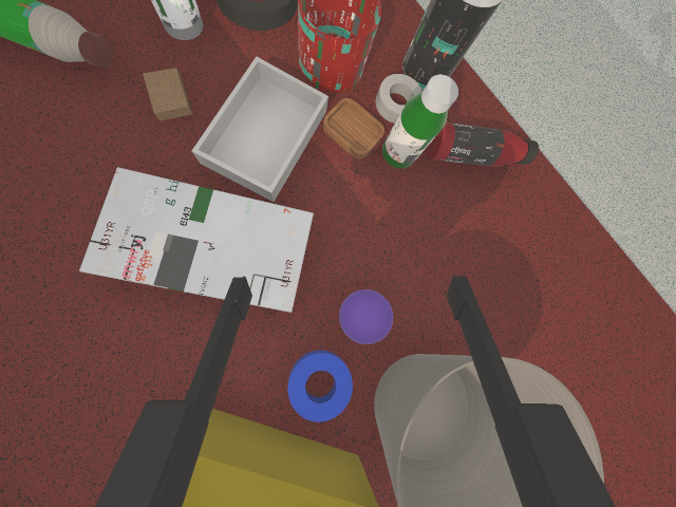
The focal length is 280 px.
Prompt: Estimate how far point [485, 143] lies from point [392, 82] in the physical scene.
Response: Roughly 13.9 centimetres.

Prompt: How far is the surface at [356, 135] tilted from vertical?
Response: Roughly 90 degrees.

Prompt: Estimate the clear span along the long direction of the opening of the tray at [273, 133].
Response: Roughly 12.8 centimetres.

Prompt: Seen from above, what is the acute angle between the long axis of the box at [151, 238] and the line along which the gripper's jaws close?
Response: Roughly 11 degrees.

